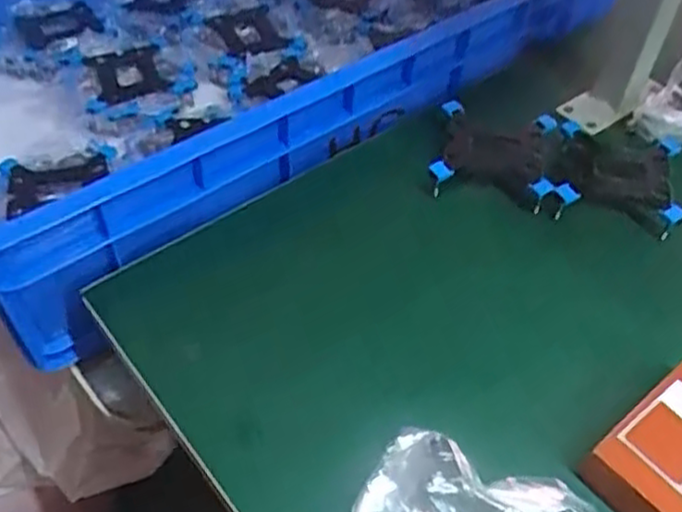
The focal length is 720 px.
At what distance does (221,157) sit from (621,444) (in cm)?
31.0

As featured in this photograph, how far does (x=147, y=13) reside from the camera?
741 millimetres

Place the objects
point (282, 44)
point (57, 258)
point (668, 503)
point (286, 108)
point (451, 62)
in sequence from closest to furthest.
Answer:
point (668, 503)
point (57, 258)
point (286, 108)
point (451, 62)
point (282, 44)

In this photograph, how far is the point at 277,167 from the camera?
553 mm

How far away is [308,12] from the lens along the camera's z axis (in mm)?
758

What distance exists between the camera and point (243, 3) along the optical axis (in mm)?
783

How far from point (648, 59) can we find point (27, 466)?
2.500 ft

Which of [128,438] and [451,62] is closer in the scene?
[451,62]

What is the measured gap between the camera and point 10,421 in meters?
0.792

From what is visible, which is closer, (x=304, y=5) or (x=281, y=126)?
(x=281, y=126)

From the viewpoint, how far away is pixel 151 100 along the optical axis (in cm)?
62.3

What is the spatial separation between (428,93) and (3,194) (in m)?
0.357

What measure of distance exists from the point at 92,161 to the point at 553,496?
0.418 m

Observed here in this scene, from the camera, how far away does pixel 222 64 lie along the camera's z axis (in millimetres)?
672

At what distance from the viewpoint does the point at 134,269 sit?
0.494 metres

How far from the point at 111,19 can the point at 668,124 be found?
0.538 meters

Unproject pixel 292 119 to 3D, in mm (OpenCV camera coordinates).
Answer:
(-36, -100, 528)

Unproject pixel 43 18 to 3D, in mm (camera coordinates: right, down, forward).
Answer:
(-295, -236, 715)

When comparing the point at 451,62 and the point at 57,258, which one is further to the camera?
the point at 451,62

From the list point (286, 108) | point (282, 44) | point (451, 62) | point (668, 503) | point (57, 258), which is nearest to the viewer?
point (668, 503)

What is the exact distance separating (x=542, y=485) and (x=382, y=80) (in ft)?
1.083

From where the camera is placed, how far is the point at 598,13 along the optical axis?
27.98 inches

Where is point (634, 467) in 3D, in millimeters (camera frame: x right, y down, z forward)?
(153, 110, 376)
